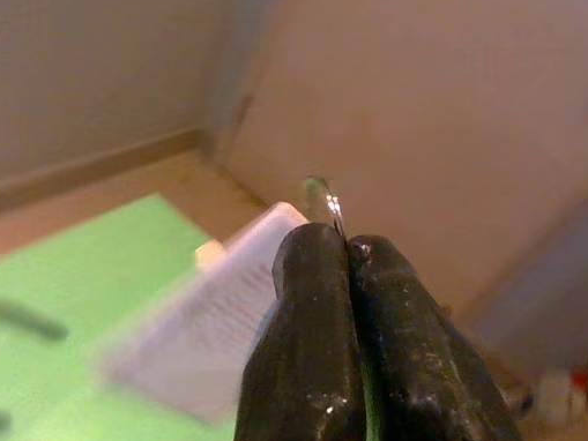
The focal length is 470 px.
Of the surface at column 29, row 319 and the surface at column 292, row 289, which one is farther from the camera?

the surface at column 29, row 319

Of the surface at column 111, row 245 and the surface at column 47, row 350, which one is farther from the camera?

the surface at column 111, row 245

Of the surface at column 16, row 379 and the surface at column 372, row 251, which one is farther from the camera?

the surface at column 16, row 379

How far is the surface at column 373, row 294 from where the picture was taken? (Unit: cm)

about 7.2 cm

